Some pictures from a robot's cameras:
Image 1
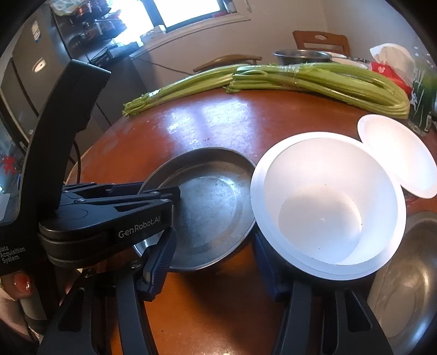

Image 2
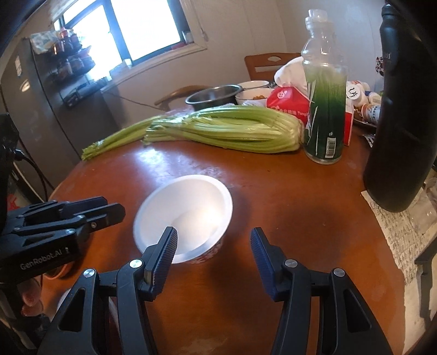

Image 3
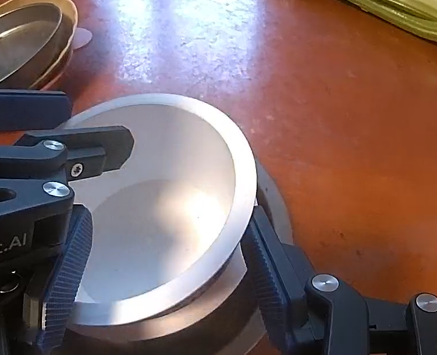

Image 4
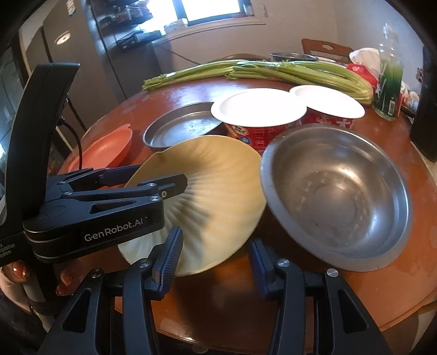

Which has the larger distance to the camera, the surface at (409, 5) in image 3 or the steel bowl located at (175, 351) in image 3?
the surface at (409, 5) in image 3
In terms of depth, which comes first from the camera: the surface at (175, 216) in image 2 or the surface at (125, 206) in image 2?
the surface at (175, 216) in image 2
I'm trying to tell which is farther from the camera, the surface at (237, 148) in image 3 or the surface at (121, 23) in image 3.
the surface at (121, 23) in image 3
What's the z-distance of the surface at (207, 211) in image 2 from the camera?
19.9cm
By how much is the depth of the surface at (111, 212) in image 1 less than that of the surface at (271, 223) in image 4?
6.4cm
